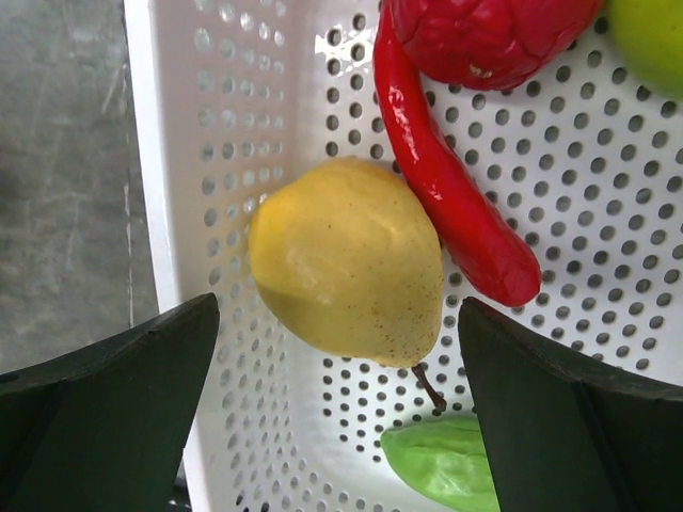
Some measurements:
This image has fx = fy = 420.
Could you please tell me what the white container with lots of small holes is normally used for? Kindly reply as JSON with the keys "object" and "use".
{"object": "white perforated basket", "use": "holding or storing items while letting air and water pass through"}
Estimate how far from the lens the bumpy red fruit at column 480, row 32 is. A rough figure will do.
~12 centimetres
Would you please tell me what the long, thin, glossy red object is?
A red chilli pepper
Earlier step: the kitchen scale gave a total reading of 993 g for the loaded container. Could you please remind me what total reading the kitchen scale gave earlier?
993 g
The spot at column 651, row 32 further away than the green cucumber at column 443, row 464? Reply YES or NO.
NO
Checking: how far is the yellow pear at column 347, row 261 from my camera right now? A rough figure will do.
~14 centimetres
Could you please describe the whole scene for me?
A white basket full of small holes holds a yellow pear with a brown stem, a red chilli, a bumpy red item and parts of two green items. Two dark gripper fingers reach in from the lower left and lower right, on either side of the pear. A mottled grey surface can be seen outside the basket on the left.
